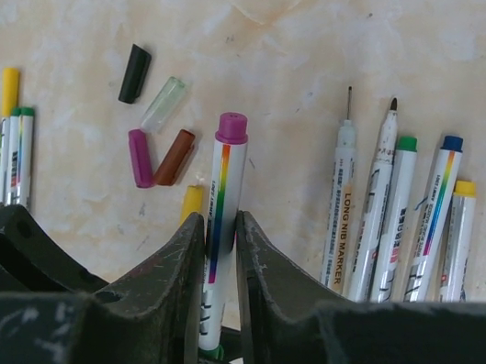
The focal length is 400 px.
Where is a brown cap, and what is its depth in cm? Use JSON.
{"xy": [170, 168], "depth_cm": 26.8}
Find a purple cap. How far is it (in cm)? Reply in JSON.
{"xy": [232, 126], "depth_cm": 13.1}
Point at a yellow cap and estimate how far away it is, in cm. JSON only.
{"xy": [11, 76], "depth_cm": 33.5}
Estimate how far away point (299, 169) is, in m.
0.242
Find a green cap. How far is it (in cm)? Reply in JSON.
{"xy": [405, 144], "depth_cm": 21.1}
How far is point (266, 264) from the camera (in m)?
0.094
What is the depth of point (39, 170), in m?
0.331
